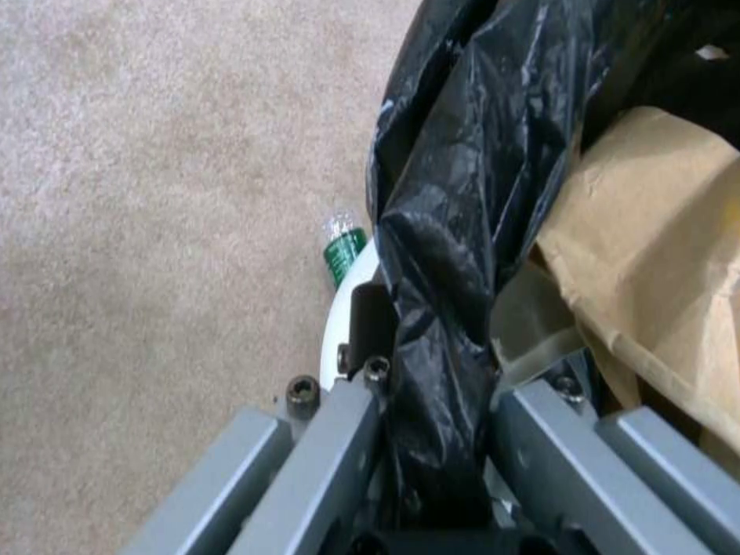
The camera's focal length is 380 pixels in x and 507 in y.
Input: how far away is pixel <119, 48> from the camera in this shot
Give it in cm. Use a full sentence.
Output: Pixel <119, 48> sits 53.5 cm from the camera.
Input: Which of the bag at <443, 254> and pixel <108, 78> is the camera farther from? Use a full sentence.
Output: Between the bag at <443, 254> and pixel <108, 78>, the more distant from the lens is pixel <108, 78>.
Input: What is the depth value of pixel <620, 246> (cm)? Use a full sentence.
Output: Measured from the camera, pixel <620, 246> is 12.0 cm away.
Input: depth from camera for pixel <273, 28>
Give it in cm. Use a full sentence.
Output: The estimated depth of pixel <273, 28> from the camera is 63.0 cm.
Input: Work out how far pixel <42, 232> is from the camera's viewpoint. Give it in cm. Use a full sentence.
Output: The distance between the lens and pixel <42, 232> is 42.9 cm.
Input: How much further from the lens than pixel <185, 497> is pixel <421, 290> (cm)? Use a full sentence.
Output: Compared with pixel <185, 497>, pixel <421, 290> is farther from the lens by 2.3 cm.
